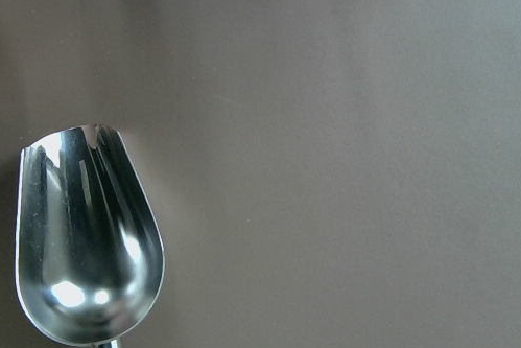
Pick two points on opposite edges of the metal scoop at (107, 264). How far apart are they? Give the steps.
True size ~ 9.7 cm
Edge pixels: (16, 264), (163, 264)
Apparent size = 163 - 16 = 147 px
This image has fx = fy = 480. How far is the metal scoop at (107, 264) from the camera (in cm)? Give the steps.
Distance from the camera = focal length * true size / apparent size = 480 * 9.7 / 147 = 31.7 cm
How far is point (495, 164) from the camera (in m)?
0.354
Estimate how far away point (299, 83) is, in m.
0.356
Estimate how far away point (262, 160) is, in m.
0.354
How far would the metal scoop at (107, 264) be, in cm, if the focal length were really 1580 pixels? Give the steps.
Distance from the camera = focal length * true size / apparent size = 1580 * 9.7 / 147 = 104.3 cm
